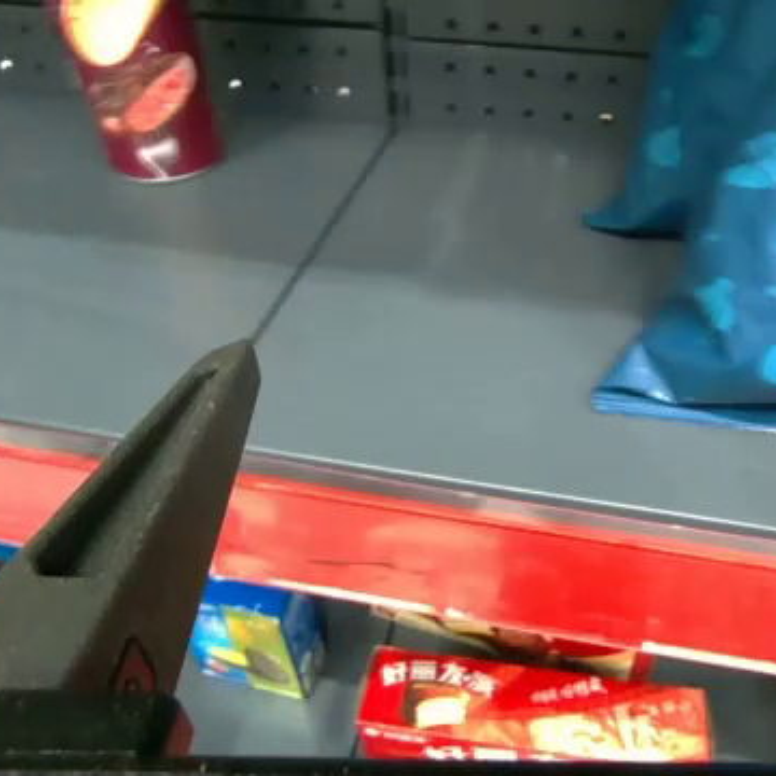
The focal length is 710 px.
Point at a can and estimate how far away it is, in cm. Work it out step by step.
Position in the image: (130, 35)
Endpoints: (88, 102), (201, 58)
Apparent size = √((201 − 88)² + (102 − 58)²) = 121 px
Physical size ≈ 6.4 cm
Distance from the camera = focal length × physical size ÷ apparent size = 710 × 6.4 ÷ 121 = 37.6 cm
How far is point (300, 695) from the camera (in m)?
0.588
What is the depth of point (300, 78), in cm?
45.4
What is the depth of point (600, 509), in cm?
24.0
